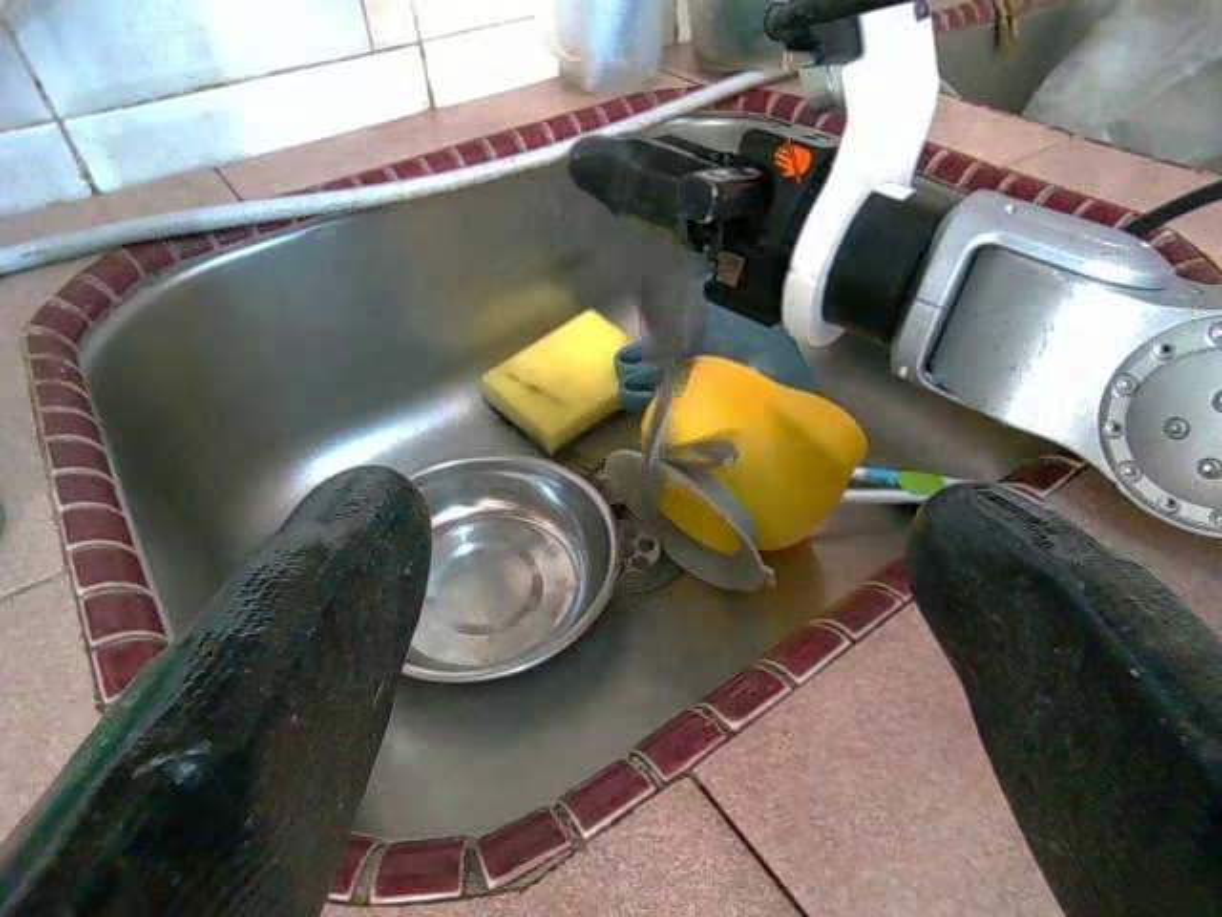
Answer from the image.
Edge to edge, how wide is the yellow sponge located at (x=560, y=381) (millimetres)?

89 mm

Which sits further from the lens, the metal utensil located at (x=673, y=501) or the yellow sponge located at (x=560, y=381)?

The yellow sponge

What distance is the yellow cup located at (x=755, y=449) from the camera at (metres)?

0.339 m

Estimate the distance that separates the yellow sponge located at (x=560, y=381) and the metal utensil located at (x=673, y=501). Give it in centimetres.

13.2 cm

